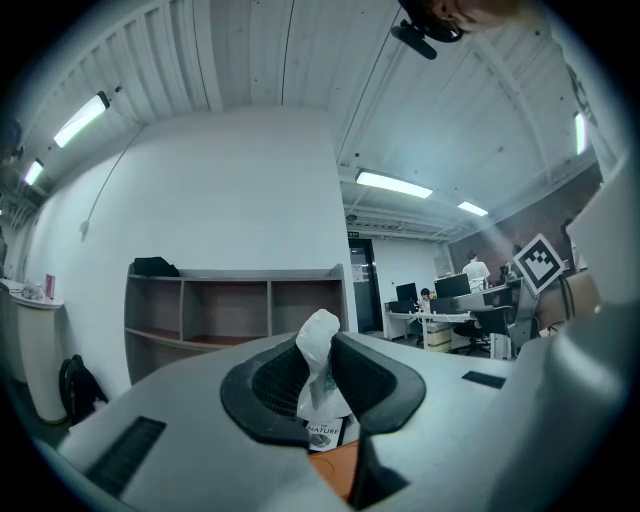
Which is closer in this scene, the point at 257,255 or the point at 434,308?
the point at 257,255

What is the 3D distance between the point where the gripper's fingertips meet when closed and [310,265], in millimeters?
540

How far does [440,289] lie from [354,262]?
194.5cm

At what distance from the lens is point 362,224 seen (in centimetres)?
338.3

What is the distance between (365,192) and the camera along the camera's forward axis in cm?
228.6

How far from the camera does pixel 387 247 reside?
11.918 ft

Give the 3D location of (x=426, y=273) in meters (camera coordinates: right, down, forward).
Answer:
(3.004, 0.515, 3.627)

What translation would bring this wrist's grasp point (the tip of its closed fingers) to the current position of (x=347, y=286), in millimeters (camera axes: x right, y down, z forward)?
(123, 88, 545)

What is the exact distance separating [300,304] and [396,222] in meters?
3.42

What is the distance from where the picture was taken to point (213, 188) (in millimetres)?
652

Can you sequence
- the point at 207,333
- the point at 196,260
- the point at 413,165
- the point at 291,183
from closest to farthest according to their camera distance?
the point at 207,333 < the point at 196,260 < the point at 291,183 < the point at 413,165

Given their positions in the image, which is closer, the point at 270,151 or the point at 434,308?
the point at 270,151

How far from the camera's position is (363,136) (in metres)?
1.38

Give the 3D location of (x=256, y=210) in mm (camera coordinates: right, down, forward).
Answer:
(-292, -211, 668)

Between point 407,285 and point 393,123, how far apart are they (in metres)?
2.65

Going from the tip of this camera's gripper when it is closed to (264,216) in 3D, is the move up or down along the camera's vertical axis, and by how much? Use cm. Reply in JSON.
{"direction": "up", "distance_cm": 23.3}

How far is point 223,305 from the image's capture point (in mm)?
522

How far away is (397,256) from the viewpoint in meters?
3.61

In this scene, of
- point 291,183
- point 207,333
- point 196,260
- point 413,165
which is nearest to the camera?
point 207,333

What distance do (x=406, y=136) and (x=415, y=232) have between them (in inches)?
111.32

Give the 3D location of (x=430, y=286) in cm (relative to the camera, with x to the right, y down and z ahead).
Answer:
(309.7, 87.2, 353.6)

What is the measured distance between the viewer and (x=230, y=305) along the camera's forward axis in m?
0.53

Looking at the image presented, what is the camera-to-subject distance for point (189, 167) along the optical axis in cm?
65.7

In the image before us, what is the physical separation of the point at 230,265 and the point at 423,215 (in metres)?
3.58

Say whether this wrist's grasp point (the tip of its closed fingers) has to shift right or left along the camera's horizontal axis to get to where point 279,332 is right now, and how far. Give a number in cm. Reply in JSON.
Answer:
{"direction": "left", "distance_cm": 15.8}

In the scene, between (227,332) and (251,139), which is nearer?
(227,332)

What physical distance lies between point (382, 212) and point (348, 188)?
0.85 metres
